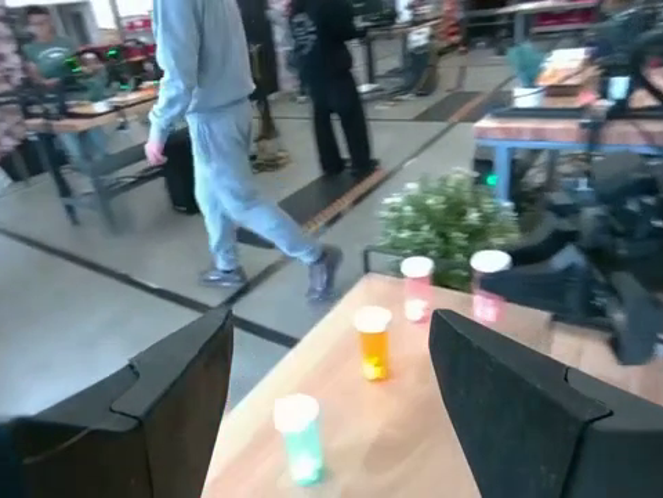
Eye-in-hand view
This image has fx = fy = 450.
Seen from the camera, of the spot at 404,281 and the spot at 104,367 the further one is the spot at 104,367.
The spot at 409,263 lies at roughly 0.4 metres from the camera.
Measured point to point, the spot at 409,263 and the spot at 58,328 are 2.3 metres apart.
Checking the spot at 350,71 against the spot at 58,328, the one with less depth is the spot at 58,328.
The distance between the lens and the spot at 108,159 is 3.1 metres.
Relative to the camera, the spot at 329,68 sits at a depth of 3.1 metres.
